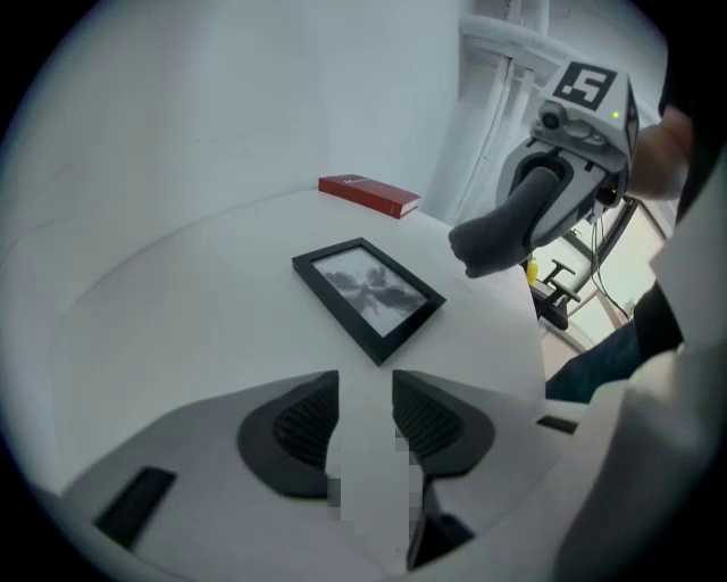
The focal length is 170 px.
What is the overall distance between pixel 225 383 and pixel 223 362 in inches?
0.73

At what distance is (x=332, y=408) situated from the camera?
0.323 ft

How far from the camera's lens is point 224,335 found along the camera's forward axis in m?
0.124

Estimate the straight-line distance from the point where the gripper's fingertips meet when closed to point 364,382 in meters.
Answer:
0.027

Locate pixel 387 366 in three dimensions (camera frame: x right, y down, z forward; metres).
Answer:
(0.020, 0.066, 0.138)

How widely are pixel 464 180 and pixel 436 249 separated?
1292mm

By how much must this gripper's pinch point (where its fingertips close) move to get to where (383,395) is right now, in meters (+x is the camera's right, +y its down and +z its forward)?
(0.006, 0.029, 0.011)

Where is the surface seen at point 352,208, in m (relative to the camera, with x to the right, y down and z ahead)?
(-0.028, -0.187, 0.372)

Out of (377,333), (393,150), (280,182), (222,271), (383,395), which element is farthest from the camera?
(393,150)

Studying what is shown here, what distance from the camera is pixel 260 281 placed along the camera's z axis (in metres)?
0.175

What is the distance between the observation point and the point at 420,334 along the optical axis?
168 mm

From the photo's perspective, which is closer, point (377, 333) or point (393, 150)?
point (377, 333)

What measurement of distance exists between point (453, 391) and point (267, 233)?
11.62 inches

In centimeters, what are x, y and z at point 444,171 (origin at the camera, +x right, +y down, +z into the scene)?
(67.5, -100.5, 120.4)

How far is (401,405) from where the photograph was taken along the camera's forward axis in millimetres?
94

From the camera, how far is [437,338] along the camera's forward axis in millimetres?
168

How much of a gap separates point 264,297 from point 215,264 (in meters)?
0.097

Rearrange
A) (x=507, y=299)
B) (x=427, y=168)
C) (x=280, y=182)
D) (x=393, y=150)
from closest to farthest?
(x=507, y=299), (x=280, y=182), (x=393, y=150), (x=427, y=168)

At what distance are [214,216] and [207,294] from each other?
226 mm

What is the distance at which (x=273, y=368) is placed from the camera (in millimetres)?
117

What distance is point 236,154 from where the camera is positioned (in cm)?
23.2

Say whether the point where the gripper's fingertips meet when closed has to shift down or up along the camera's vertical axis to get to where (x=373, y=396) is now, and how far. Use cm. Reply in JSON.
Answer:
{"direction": "down", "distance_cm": 2.9}

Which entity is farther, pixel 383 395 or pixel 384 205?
pixel 384 205

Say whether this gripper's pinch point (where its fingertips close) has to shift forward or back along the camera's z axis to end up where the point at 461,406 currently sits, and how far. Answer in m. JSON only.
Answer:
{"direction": "back", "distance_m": 0.053}

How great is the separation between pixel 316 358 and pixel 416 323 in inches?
3.90

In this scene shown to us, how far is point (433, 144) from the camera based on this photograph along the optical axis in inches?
35.99

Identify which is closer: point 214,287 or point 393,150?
point 214,287
